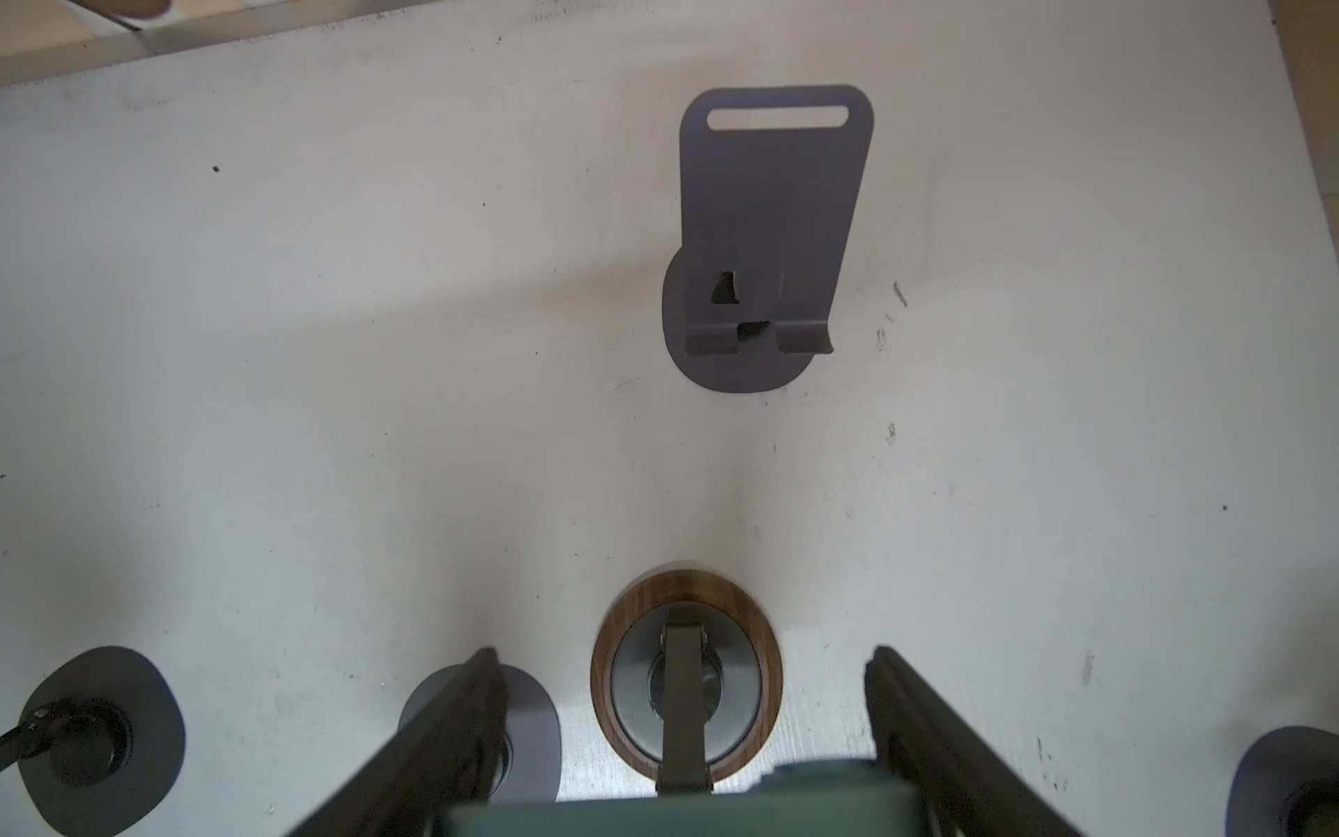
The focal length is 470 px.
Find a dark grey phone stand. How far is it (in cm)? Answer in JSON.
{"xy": [769, 184], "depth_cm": 14.8}
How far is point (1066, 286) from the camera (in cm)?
24.1
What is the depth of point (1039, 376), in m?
0.238
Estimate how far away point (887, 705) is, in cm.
9.0
